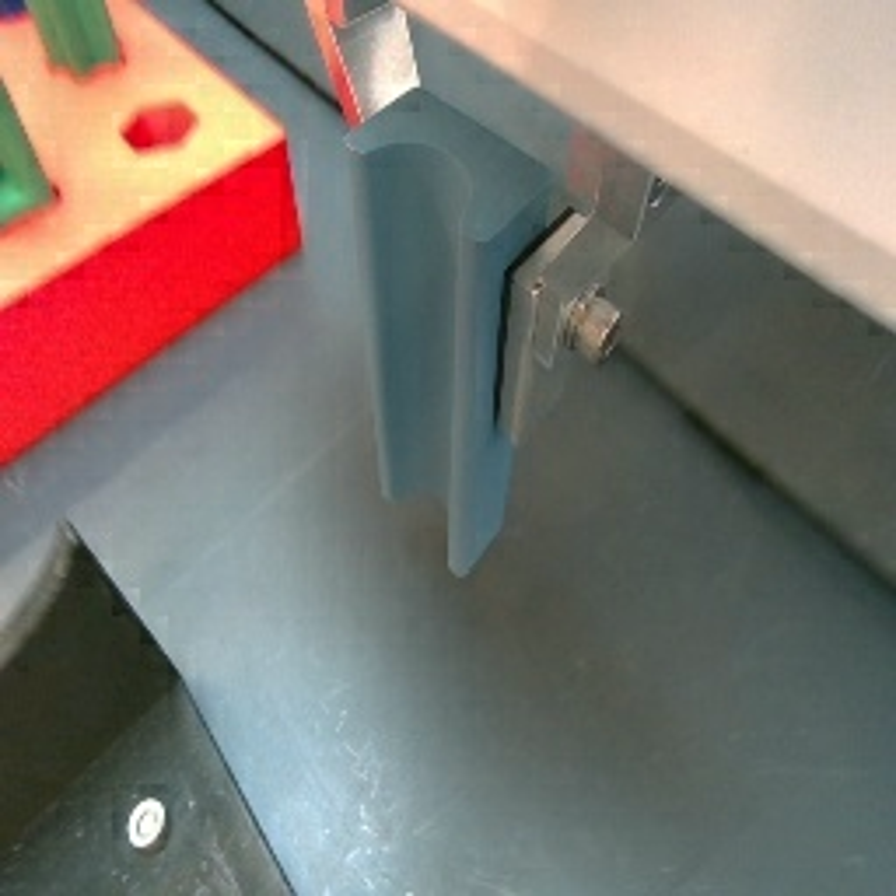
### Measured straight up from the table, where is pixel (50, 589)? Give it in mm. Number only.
69

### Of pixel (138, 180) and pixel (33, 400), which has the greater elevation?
pixel (138, 180)

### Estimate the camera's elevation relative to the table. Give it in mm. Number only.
186

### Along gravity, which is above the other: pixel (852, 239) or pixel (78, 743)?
pixel (852, 239)

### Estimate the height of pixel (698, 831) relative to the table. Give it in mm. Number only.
0

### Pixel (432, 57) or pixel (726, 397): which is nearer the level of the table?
pixel (726, 397)

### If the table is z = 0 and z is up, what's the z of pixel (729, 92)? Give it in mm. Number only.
156

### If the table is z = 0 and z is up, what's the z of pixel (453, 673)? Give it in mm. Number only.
0

